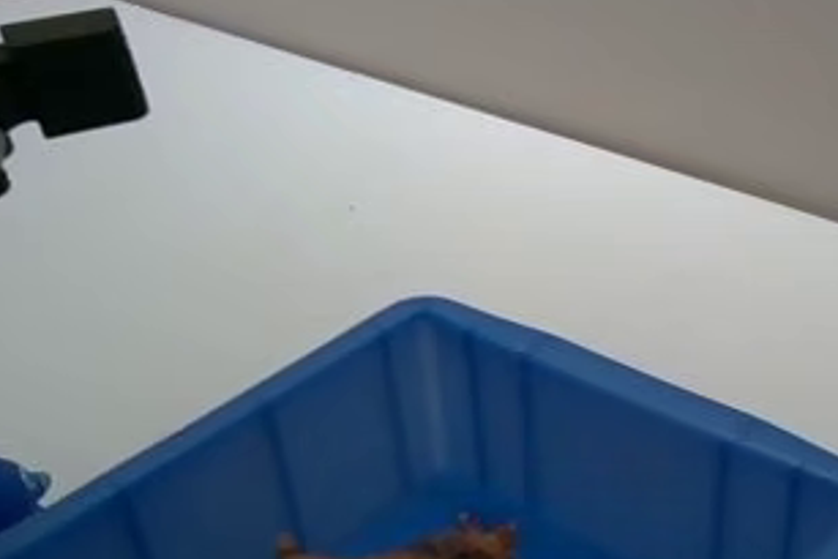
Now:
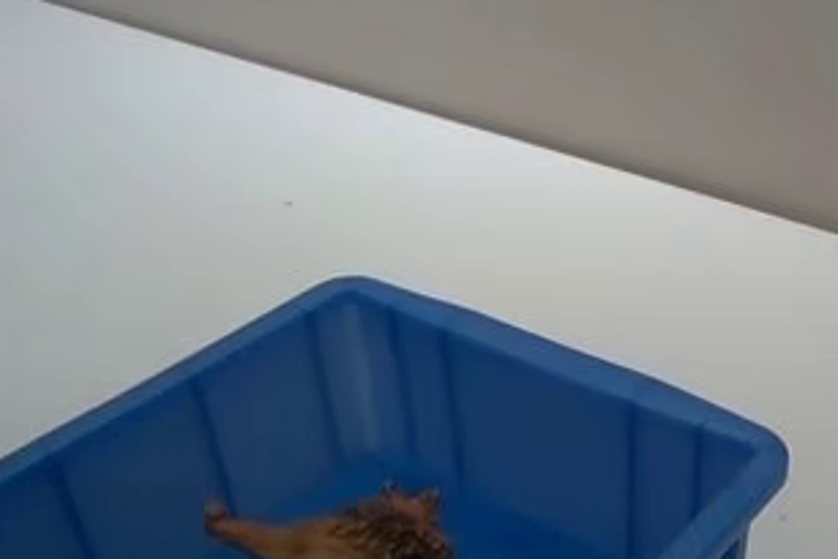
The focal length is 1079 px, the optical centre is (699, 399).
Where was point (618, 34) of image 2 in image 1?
[690, 37]
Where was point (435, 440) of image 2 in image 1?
[509, 468]
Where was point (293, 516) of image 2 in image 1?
[362, 546]
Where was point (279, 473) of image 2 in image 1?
[349, 501]
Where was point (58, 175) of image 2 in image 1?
[120, 178]
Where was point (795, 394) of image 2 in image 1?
out of view
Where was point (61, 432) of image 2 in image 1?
[131, 464]
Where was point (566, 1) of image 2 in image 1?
[637, 2]
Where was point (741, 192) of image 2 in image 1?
[814, 202]
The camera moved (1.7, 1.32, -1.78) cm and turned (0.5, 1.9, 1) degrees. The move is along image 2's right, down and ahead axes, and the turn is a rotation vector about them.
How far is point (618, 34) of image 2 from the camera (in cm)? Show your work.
Same point in image 1: (690, 37)
Lens distortion: small
With the camera's turn undone = (690, 37) rotated by (-0.5, -1.9, -1) degrees = (648, 48)
Shift in x = 648 − 618 = 30 px
Pixels from centre = 648 − 699 = -51 px
Depth = (focal length × move right − pixels from centre × move ahead) / shift = (1079 × 1.7 − (-51) × (-1.78)) / 30 = (1834.3 − 90.78) / 30 = 1743.52 / 30 = 58.1 cm
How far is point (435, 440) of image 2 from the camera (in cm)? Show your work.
Same point in image 1: (509, 468)
Lens distortion: small
With the camera's turn undone = (509, 468) rotated by (-0.5, -1.9, -1) degrees = (473, 482)
Shift in y = 482 − 440 = 42 px
Pixels from centre = 482 − 399 = 83 px
Depth = (focal length × move down − pixels from centre × move ahead) / shift = (1079 × 1.32 − 83 × (-1.78)) / 42 = (1424.28 − (-147.74)) / 42 = 1572.02 / 42 = 37.4 cm
